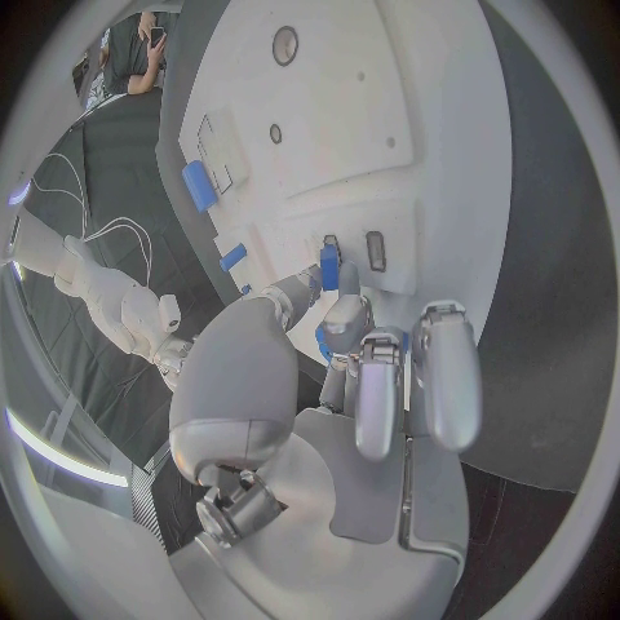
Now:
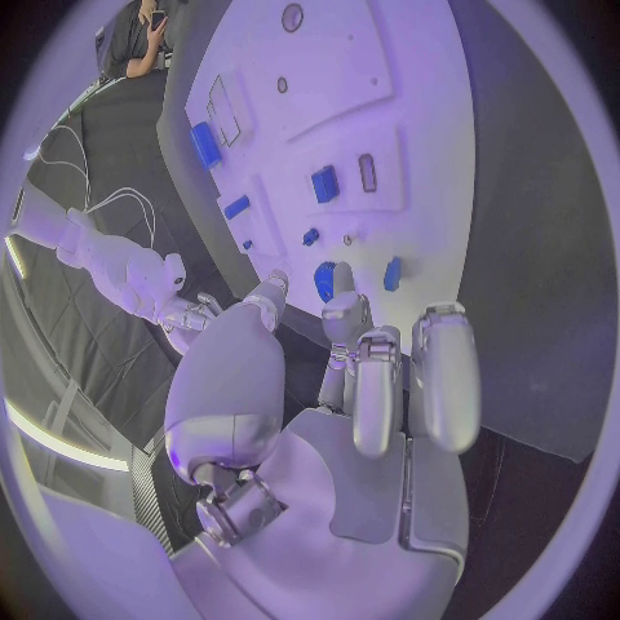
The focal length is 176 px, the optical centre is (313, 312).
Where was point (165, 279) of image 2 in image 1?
[160, 322]
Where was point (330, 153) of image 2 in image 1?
[332, 222]
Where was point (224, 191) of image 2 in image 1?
[220, 233]
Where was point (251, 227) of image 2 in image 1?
[249, 276]
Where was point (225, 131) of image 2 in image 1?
[217, 176]
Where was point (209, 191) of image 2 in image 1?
[207, 228]
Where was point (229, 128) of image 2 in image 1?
[220, 175]
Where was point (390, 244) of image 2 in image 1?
[397, 320]
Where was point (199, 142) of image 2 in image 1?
[192, 183]
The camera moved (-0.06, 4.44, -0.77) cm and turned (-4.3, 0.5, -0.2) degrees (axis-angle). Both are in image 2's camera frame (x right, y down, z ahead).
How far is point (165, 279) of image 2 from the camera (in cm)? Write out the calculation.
Match in image 1: (160, 322)
Lens distortion: too large to triangulate
Depth ≈ 24.9 cm
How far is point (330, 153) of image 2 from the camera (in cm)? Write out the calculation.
Match in image 1: (332, 222)
Lens distortion: too large to triangulate
Depth ≈ 12.2 cm
